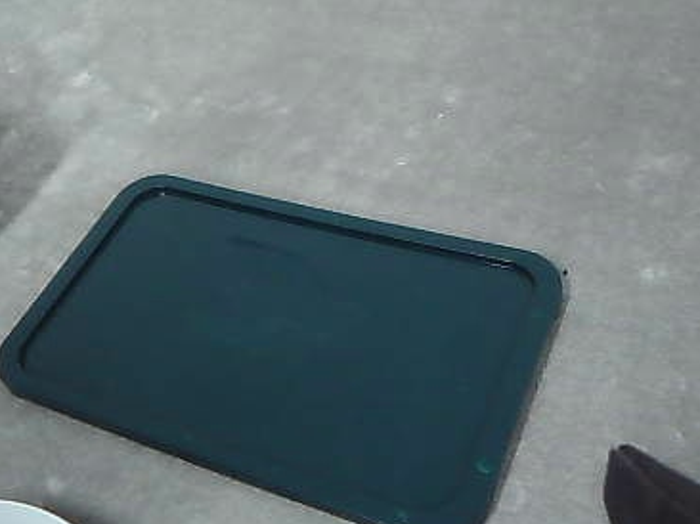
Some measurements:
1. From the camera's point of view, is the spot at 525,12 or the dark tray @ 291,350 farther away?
The spot at 525,12.
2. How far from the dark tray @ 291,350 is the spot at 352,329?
1.3 inches.
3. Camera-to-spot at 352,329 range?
17.1 inches.
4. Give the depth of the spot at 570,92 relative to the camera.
21.1 inches.
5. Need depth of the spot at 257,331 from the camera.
17.4 inches.
